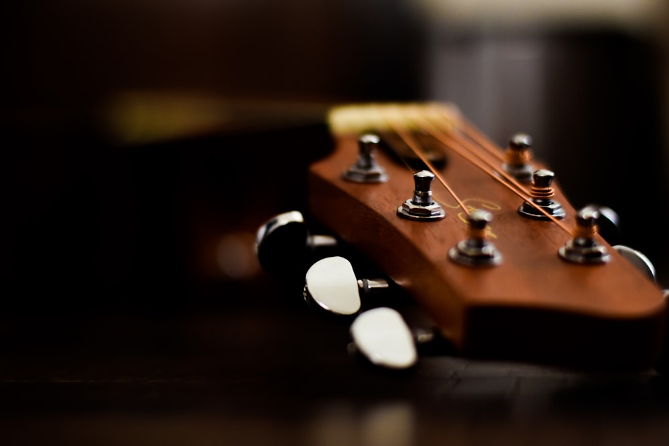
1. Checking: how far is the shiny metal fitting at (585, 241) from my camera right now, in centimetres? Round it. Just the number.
30
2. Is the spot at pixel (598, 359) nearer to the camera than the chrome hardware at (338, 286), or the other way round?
spot at pixel (598, 359)
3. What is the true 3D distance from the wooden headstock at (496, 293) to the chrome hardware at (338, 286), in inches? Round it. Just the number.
2
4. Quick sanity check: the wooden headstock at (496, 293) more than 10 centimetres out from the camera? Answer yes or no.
Yes.
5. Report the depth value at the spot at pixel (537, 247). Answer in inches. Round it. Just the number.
12
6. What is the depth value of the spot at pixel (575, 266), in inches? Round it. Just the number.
12
